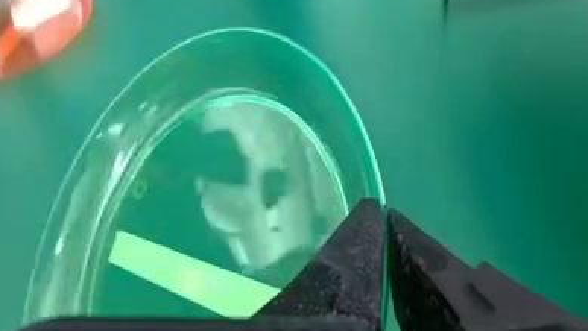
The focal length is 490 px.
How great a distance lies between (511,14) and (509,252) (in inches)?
8.20

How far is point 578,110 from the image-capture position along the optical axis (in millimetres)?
307

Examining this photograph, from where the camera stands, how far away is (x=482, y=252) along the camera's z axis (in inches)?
10.46

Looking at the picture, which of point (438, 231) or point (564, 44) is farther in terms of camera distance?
point (564, 44)

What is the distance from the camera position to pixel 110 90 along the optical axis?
41.1 cm

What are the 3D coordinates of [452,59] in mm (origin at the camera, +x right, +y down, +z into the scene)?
(118, -79, 355)

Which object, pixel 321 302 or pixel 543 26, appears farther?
pixel 543 26

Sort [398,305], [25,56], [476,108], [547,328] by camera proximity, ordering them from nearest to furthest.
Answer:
[547,328]
[398,305]
[476,108]
[25,56]

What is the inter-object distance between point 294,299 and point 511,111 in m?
0.296

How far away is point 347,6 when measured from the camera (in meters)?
0.418

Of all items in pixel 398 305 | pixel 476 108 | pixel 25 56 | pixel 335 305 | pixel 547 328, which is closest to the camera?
pixel 547 328

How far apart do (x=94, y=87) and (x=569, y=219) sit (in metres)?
0.367

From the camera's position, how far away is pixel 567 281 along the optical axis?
0.812ft

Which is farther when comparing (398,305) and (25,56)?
(25,56)

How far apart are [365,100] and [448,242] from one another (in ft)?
0.401

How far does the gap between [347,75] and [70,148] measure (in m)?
0.215

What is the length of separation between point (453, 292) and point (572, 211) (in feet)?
0.804

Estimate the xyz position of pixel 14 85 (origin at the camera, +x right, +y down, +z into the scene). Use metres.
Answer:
(-0.244, -0.070, 0.441)

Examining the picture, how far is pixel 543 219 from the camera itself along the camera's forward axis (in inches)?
10.62

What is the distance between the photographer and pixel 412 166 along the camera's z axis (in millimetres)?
308

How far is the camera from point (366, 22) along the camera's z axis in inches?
15.75

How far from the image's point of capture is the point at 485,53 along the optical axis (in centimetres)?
35.2

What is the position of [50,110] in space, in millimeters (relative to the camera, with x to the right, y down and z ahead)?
(-198, -46, 412)
